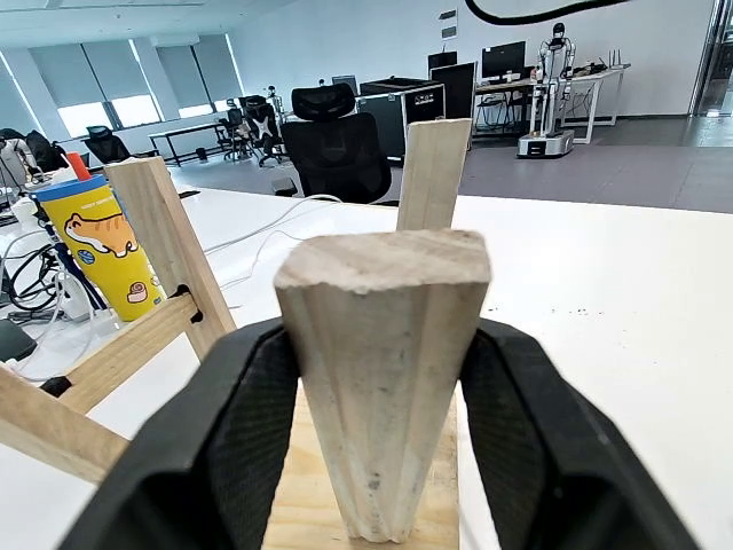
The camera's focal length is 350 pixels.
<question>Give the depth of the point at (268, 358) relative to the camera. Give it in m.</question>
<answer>Depth: 0.073 m.</answer>
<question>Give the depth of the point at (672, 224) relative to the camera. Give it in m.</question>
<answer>Depth: 0.542 m.</answer>
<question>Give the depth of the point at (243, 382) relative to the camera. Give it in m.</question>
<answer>Depth: 0.063 m.</answer>
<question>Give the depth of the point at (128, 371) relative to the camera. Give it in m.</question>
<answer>Depth: 0.192 m.</answer>
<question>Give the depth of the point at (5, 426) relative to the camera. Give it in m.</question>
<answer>Depth: 0.132 m.</answer>
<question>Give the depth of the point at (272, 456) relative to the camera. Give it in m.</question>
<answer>Depth: 0.076 m.</answer>
